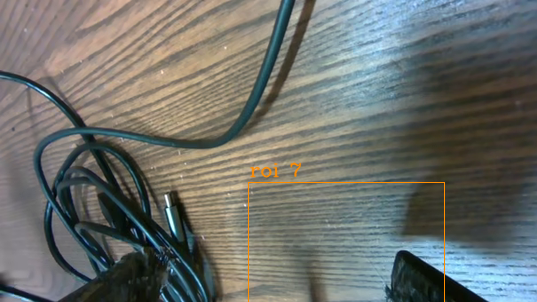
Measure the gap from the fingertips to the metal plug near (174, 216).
90 millimetres
